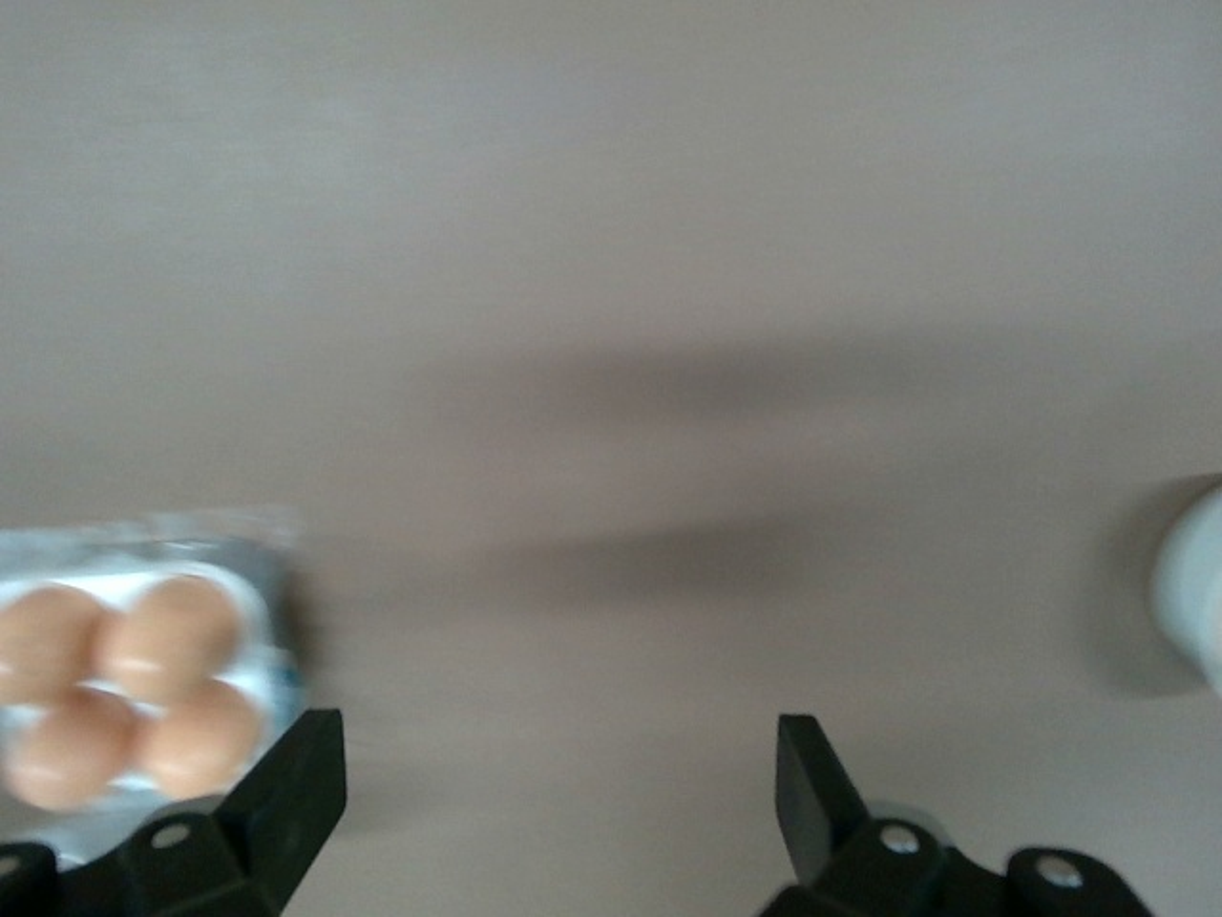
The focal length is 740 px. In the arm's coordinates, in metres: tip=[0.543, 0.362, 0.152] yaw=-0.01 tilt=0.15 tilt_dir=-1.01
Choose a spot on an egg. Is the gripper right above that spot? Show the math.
Egg: pixel (62, 763)
Going straight down, the gripper lands at: (556, 512)
Gap right in the image ≈ -0.184 m
Gap up in the image ≈ -0.072 m
Image right, in the arm's axes = (cos(yaw), sin(yaw)) = (cos(-0.01), sin(-0.01)) = (1.000, -0.010)
Image up, in the arm's axes = (-sin(yaw), cos(yaw)) = (0.010, 1.000)
Move = gap right × image right + gap up × image up = -0.184 × (1.000, -0.010) + (-0.072) × (0.010, 1.000) = (-0.185, -0.070) m
New position = tip + move = (0.543, 0.362) + (-0.185, -0.070) = (0.358, 0.292) m
Length of the move = √((-0.185)² + (-0.070)²) = 0.198 m
Lined up (within 0.02 m)? 0.198 ≥ 0.02, so no
